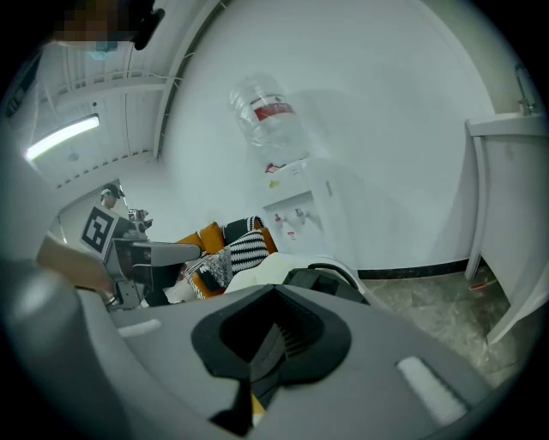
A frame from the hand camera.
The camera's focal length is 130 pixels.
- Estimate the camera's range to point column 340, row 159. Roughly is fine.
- Approx. 58 centimeters
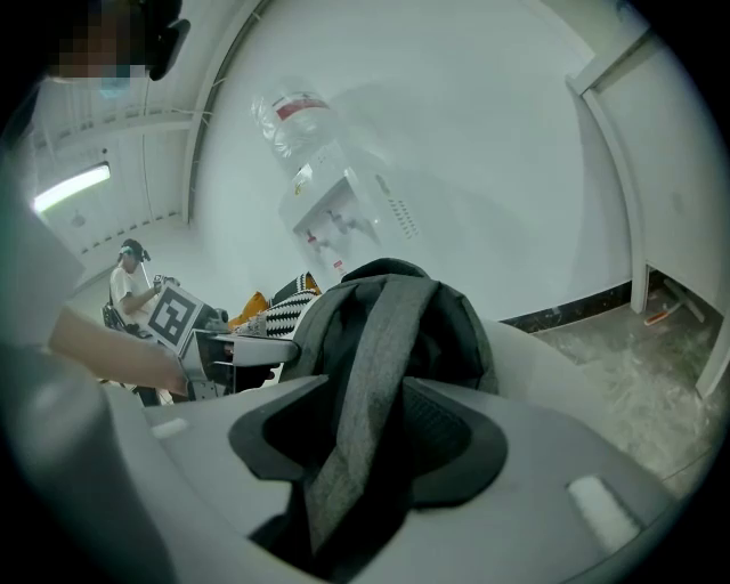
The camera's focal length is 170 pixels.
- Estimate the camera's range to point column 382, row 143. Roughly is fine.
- Approx. 52 centimeters
